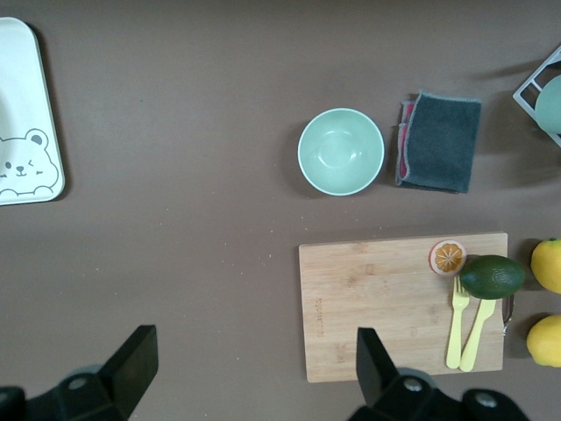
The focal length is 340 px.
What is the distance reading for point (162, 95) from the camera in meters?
0.514

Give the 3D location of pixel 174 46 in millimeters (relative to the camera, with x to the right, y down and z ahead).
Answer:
(-161, -248, 503)

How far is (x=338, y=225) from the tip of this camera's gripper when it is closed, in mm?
394

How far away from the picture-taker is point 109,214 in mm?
544

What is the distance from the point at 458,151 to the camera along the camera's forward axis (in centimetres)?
50.7

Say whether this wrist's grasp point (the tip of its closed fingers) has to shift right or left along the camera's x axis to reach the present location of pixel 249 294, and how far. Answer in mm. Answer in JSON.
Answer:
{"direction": "left", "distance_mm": 44}

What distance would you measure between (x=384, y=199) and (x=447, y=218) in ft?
0.352

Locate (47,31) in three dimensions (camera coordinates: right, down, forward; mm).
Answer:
(-350, -270, 501)

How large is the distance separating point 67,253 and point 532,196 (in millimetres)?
758

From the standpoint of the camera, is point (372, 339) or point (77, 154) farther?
point (77, 154)

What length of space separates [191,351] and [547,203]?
24.93 inches

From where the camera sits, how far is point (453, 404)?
0.102m

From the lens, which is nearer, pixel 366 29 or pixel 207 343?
pixel 366 29

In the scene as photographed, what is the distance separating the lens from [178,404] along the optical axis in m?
0.596

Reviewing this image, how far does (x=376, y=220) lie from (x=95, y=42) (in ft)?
1.664

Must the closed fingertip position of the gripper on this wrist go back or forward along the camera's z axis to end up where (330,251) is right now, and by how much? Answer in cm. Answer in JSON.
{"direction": "forward", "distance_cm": 37.2}

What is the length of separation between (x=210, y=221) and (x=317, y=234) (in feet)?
0.567

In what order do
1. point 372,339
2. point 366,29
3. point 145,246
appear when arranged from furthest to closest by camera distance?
point 145,246
point 366,29
point 372,339

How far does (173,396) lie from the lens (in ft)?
1.949

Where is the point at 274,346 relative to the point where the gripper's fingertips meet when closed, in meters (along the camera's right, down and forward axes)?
(-0.003, 0.170, 0.413)

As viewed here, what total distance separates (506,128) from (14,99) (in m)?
0.754

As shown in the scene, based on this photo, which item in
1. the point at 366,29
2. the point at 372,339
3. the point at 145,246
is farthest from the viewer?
the point at 145,246

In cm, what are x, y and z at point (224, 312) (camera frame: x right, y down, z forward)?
(-9.7, 16.9, 56.8)

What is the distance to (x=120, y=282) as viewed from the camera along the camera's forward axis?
1.842 ft

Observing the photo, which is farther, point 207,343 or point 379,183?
point 207,343

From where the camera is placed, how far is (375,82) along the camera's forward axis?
509 mm

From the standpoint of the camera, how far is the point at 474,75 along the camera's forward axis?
50.6 centimetres
